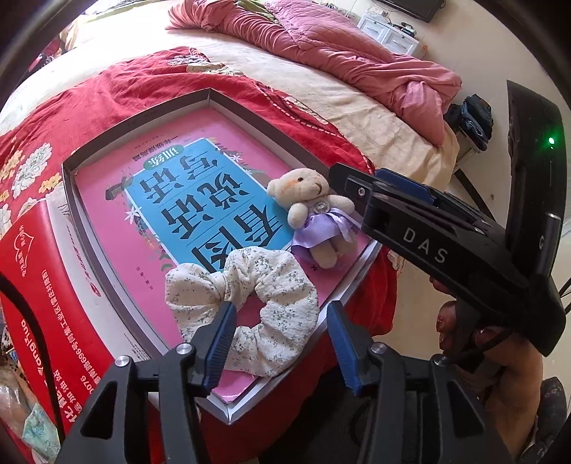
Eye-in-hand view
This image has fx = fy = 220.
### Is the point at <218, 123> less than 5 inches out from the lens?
Nope

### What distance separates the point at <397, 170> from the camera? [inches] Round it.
Approximately 13 inches.

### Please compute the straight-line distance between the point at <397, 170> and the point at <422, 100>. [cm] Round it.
It's about 33 centimetres.

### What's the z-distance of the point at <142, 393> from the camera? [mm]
It's roughly 61 millimetres from the lens.

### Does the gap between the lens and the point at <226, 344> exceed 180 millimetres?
Nope

